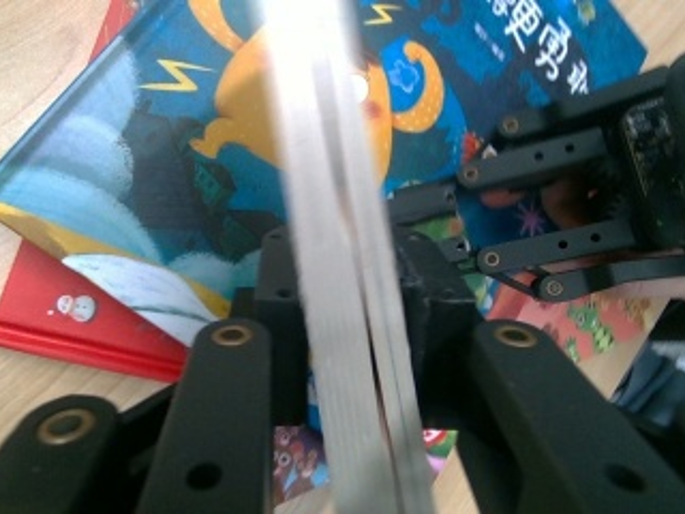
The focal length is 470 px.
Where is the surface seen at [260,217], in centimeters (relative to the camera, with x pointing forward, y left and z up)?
(18.1, 3.3, 1.6)

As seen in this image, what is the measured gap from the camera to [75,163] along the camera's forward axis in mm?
151

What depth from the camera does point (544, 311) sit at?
0.264 metres

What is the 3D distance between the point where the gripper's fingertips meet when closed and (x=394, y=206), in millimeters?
77

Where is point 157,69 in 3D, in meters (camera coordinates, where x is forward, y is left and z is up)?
(0.164, 0.068, 0.069)

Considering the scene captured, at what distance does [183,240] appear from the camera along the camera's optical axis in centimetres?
16.7

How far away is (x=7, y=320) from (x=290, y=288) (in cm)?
13.1

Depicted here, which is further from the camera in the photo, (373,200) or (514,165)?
(514,165)

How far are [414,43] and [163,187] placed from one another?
134 millimetres

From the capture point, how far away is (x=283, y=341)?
0.082 m

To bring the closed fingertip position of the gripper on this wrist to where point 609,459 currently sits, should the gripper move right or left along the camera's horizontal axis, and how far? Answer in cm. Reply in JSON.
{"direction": "right", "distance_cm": 3.0}

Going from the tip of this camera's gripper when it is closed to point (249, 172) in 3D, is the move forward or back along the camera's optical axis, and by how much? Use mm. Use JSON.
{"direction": "forward", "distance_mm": 67}

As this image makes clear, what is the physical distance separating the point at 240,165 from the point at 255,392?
13.1 centimetres

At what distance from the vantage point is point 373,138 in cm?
20.6

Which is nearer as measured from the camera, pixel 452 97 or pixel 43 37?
pixel 43 37

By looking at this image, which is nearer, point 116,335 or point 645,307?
point 116,335

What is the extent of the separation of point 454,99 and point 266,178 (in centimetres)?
10.5

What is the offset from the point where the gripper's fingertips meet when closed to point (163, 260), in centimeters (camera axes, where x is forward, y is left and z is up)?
(5.1, 6.4, 0.1)

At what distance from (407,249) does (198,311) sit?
0.330 ft

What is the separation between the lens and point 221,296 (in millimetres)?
173

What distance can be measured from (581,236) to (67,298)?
188 mm

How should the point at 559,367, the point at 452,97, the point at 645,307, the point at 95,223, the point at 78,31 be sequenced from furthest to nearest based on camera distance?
the point at 645,307
the point at 452,97
the point at 78,31
the point at 95,223
the point at 559,367

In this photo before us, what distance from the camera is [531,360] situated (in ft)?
0.231

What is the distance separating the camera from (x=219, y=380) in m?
0.064

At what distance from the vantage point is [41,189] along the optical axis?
5.73 inches

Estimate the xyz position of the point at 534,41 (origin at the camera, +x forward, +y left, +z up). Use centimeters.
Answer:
(25.5, -10.0, 11.4)

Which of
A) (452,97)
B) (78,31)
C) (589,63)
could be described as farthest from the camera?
(589,63)
